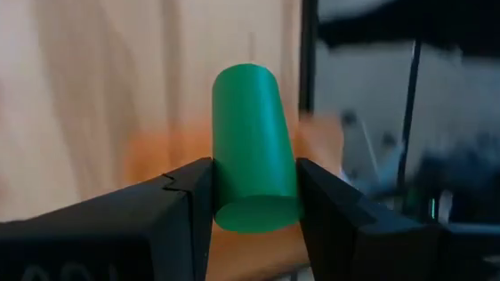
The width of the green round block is 26 mm.
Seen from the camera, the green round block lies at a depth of 87 mm.
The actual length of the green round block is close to 65 mm.
